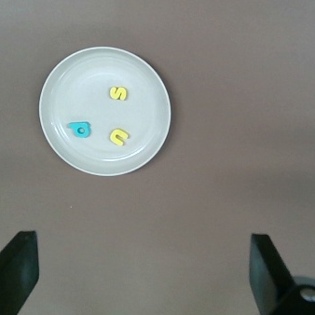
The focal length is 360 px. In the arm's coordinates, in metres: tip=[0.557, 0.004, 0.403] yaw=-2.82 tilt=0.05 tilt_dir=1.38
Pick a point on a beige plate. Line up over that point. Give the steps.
Beige plate: at (58, 85)
Spot straight below the gripper: (168, 108)
Offset right in the picture ≈ -0.166 m
Offset up in the picture ≈ 0.035 m
Picture right, in the arm's axes = (cos(yaw), sin(yaw)) = (cos(-2.82), sin(-2.82)) = (-0.949, -0.316)
Picture up, in the arm's axes = (-sin(yaw), cos(yaw)) = (0.316, -0.949)
Move = offset right × picture right + offset up × picture up = -0.166 × (-0.949, -0.316) + 0.035 × (0.316, -0.949) = (0.169, 0.019) m
Goal = tip + move = (0.557, 0.004) + (0.169, 0.019) = (0.726, 0.023) m
Length of the move = √(0.169² + 0.019²) = 0.170 m
Lined up before the move (within 0.02 m)? 0.170 ≥ 0.02, so no
